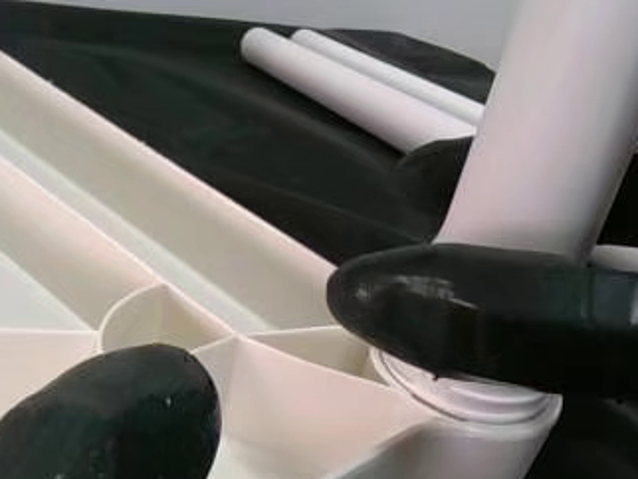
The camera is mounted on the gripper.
1. What's the distance to point column 115, row 440 from the camera position?
A: 7.4 centimeters B: 3.6 centimeters
A
2. What's the depth of point column 619, row 383 in this frame?
A: 15.6 centimeters B: 29.6 centimeters
A
3. Need the farther of point column 88, row 40 and point column 504, row 242 from the camera.
A: point column 504, row 242 B: point column 88, row 40
B
4. is point column 587, row 187 closer than 8 centimeters to the camera
A: No B: Yes
A
5. Depth-wise, which is further back, point column 171, row 107 or point column 526, row 442?
A: point column 171, row 107 B: point column 526, row 442
A
